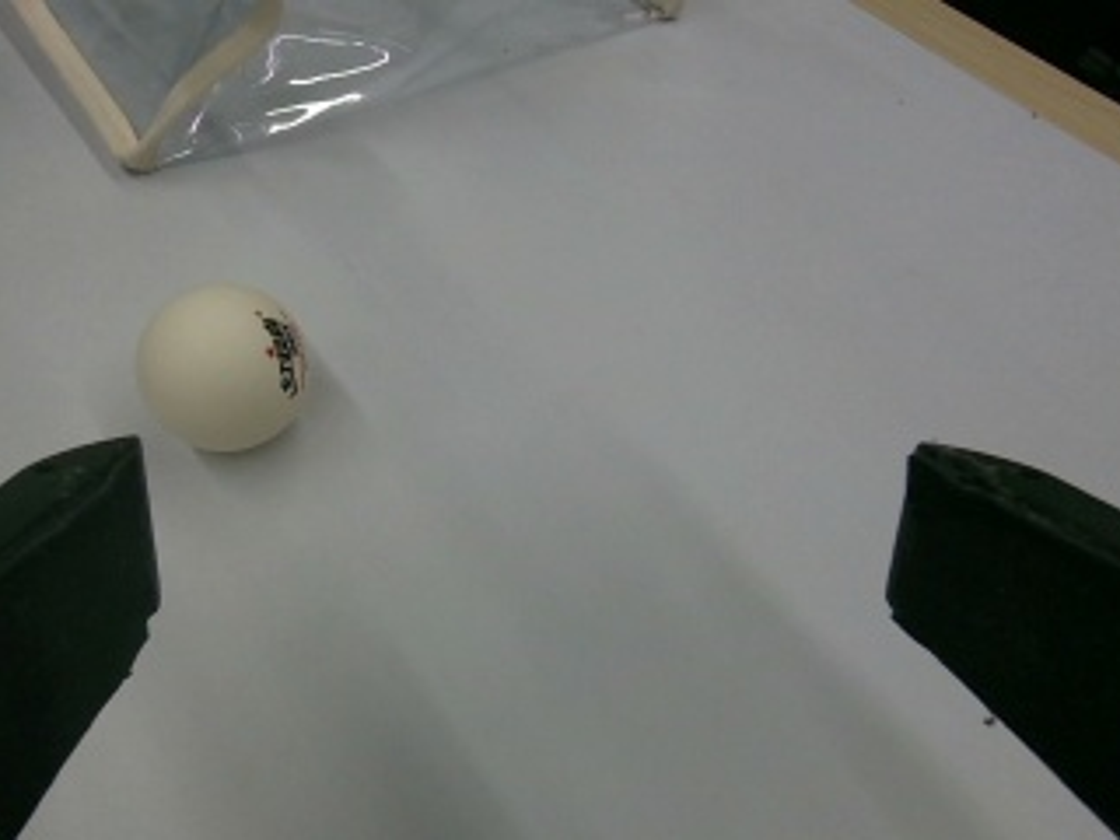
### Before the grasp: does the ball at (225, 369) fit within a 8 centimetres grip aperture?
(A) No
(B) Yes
B

